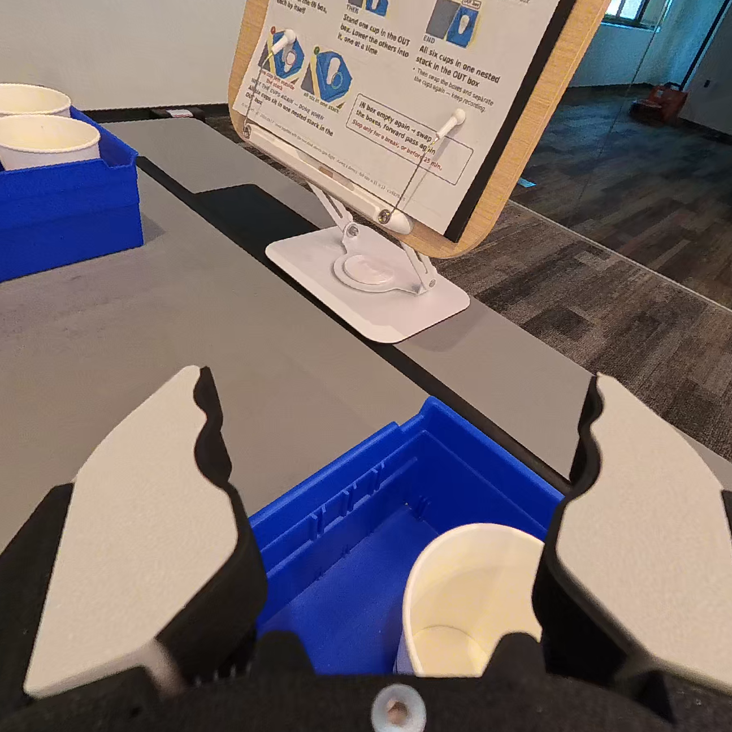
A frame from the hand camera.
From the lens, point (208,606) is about 0.063 m away.
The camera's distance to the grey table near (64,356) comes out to 0.415 m.
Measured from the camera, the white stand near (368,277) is 0.551 m away.
